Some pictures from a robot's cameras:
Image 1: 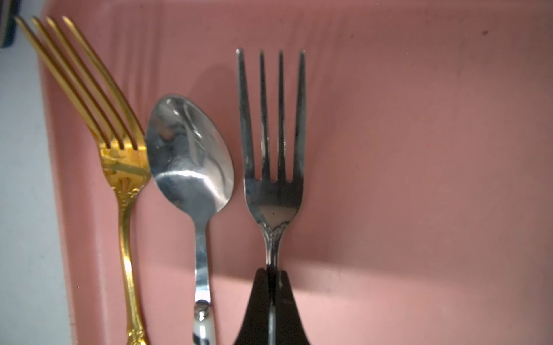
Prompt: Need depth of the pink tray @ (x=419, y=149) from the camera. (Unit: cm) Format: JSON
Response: {"result_cm": 8.6}

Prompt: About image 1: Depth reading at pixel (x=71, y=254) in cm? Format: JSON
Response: {"result_cm": 10.7}

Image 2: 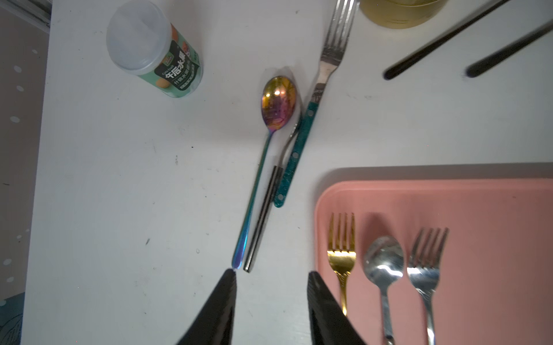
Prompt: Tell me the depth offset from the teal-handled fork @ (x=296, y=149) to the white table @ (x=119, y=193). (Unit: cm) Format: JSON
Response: {"result_cm": 4.9}

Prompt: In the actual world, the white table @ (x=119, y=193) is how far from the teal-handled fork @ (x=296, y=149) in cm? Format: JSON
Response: {"result_cm": 24.4}

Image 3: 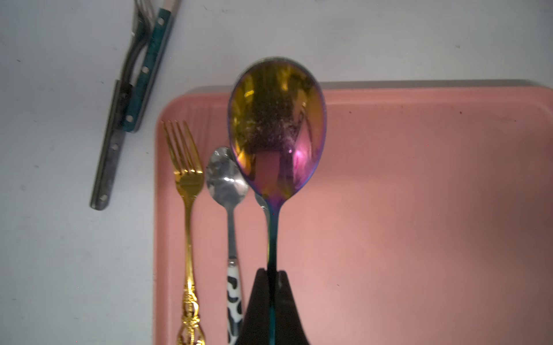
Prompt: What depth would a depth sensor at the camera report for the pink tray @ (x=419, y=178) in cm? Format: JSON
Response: {"result_cm": 18.2}

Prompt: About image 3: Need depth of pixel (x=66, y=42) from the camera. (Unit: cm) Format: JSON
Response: {"result_cm": 19.4}

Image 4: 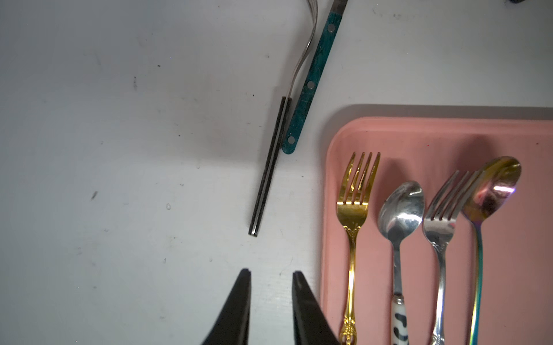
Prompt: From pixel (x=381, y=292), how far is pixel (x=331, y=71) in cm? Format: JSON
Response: {"result_cm": 19.2}

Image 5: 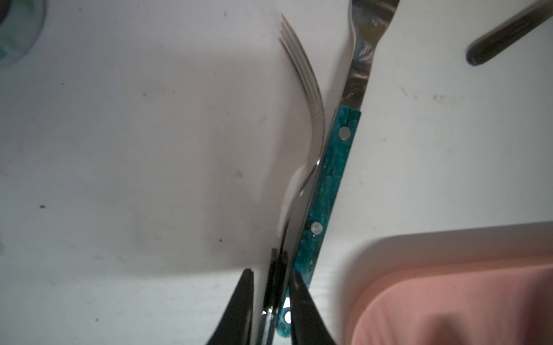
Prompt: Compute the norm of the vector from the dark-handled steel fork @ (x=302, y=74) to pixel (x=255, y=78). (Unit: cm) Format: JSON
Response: {"result_cm": 2.4}

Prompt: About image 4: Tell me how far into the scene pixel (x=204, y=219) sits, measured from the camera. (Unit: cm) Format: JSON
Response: {"result_cm": 18.1}

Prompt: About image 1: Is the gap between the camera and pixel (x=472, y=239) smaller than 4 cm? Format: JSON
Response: {"result": false}

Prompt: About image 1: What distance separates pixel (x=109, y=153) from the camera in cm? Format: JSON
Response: {"result_cm": 9.3}

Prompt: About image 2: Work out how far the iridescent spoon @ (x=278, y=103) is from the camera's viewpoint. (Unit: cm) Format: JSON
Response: {"result_cm": 20.8}

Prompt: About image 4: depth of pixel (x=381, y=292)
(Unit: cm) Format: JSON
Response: {"result_cm": 17.5}

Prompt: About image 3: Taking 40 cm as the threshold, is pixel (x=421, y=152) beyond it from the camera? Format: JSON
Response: {"result": false}

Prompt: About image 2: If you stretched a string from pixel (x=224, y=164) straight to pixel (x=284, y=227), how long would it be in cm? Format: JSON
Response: {"result_cm": 10.0}

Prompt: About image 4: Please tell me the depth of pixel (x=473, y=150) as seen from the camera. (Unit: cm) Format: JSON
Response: {"result_cm": 16.7}

